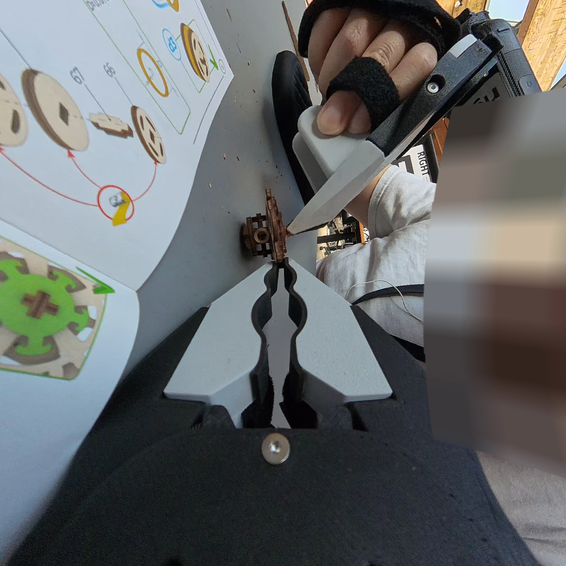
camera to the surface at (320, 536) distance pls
3.9 centimeters.
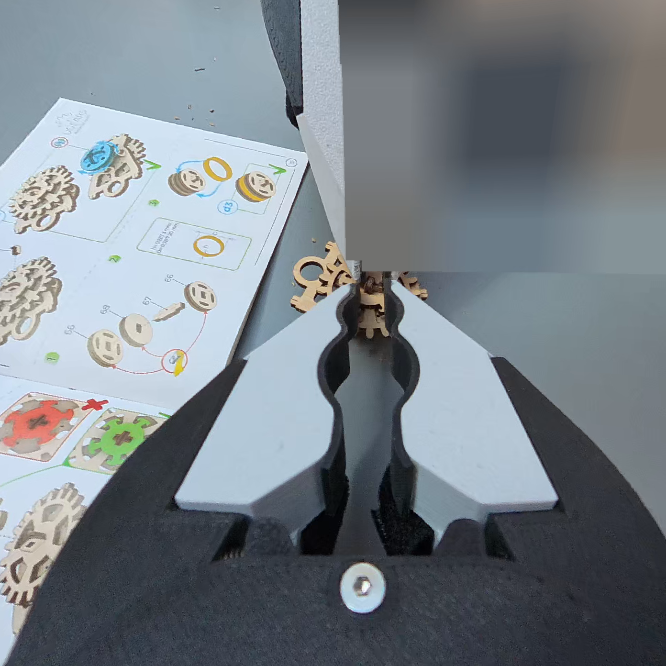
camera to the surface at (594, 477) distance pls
6.4 centimeters.
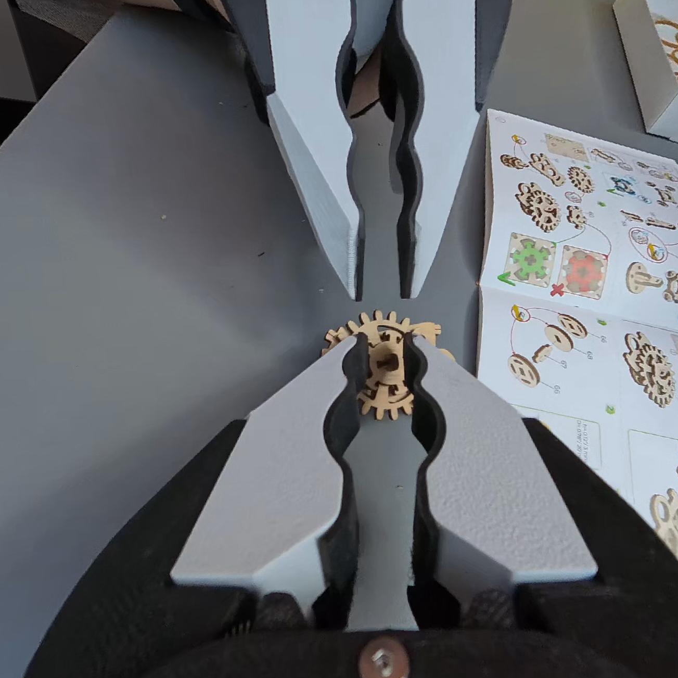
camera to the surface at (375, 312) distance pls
17.1 centimeters.
